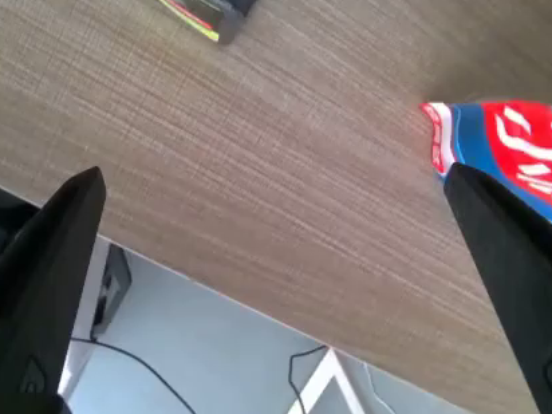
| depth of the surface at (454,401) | 335 millimetres |
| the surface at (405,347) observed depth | 316 millimetres |
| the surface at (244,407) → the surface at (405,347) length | 1039 millimetres |
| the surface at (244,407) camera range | 1228 millimetres |
